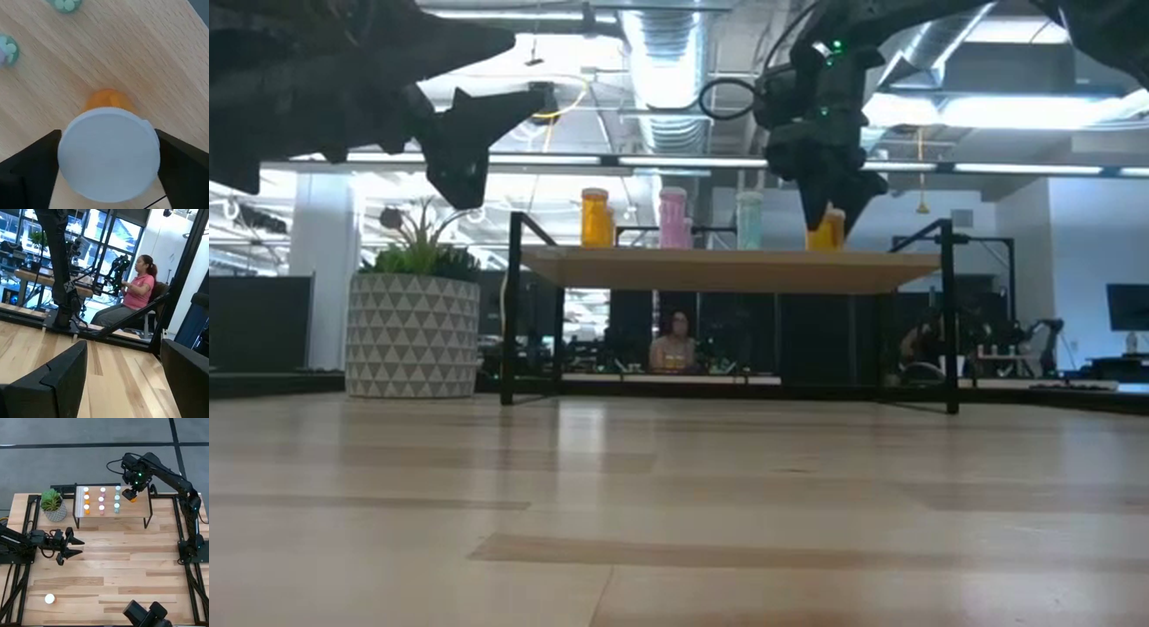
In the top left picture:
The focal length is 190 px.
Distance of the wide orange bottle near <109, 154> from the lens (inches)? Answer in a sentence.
From the viewpoint of this photo, the wide orange bottle near <109, 154> is 3.3 inches away.
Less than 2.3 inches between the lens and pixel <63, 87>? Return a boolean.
false
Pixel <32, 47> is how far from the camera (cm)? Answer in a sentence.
The depth of pixel <32, 47> is 13.2 centimetres.
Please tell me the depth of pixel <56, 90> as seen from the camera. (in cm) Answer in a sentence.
Seen from the camera, pixel <56, 90> lies at a depth of 14.2 centimetres.
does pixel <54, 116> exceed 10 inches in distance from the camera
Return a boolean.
false
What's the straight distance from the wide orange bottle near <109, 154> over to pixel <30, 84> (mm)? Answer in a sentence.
The straight-line distance between the wide orange bottle near <109, 154> and pixel <30, 84> is 90 millimetres.
